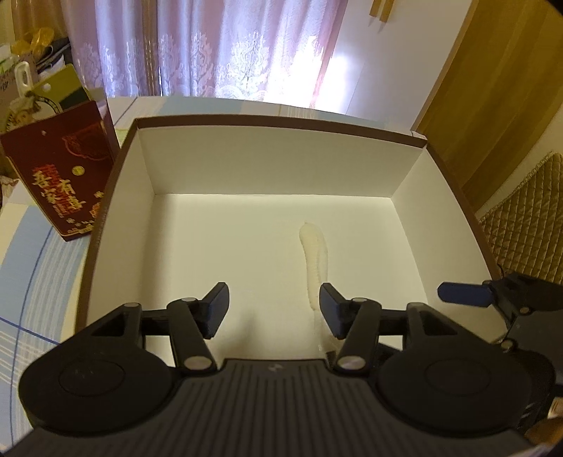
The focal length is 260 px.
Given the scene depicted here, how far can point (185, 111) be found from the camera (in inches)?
16.15

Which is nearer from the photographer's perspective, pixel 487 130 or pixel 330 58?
pixel 487 130

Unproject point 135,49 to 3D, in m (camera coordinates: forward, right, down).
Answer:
(0.905, -0.658, -0.832)

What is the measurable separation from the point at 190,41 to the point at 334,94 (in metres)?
0.74

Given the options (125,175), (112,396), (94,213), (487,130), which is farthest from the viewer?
(487,130)

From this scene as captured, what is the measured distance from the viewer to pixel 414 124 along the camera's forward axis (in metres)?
0.51

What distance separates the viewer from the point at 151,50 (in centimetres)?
94.1

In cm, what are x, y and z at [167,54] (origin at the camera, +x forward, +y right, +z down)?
(99.6, -52.1, -82.5)

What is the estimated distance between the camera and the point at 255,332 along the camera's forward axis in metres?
0.23

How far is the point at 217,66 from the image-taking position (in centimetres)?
113.1

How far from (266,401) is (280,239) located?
25.0 centimetres

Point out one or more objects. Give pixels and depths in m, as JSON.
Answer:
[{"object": "red gift bag", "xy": [60, 176], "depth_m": 0.174}, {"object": "brush", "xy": [314, 253], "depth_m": 0.283}]

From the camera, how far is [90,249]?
141 millimetres

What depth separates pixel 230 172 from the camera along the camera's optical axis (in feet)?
0.95

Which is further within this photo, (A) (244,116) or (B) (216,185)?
(B) (216,185)

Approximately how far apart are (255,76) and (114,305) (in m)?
1.32

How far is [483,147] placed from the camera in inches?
20.92

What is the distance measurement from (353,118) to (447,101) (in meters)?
0.23
